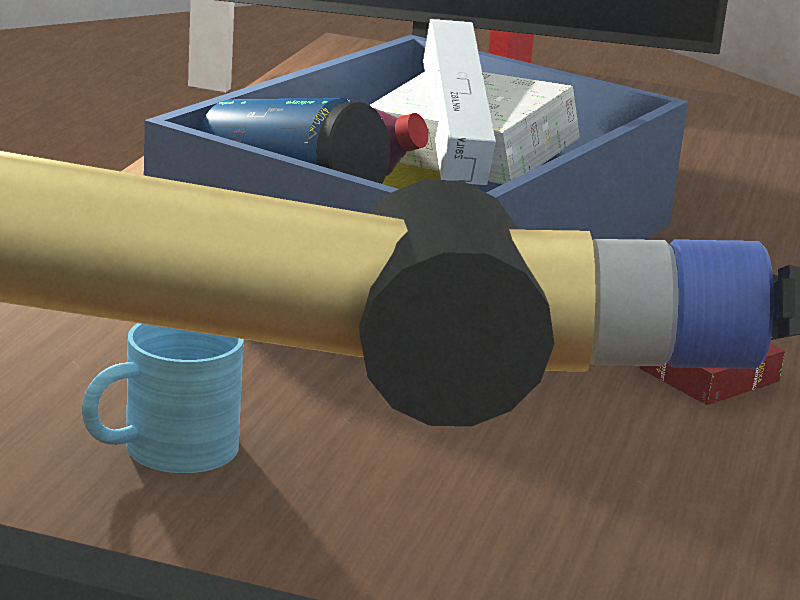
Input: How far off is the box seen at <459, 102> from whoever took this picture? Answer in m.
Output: Around 1.44 m.
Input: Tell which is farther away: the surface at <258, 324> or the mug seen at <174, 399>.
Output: The mug seen at <174, 399> is farther.
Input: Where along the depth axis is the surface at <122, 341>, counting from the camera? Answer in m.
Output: Depth: 1.26 m.
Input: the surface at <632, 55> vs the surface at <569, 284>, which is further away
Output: the surface at <632, 55>
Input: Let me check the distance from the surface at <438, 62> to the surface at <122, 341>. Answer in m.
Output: Just about 0.41 m.
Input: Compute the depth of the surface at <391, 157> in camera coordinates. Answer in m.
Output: Approximately 1.41 m.
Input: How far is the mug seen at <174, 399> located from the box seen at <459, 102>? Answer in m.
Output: 0.48 m
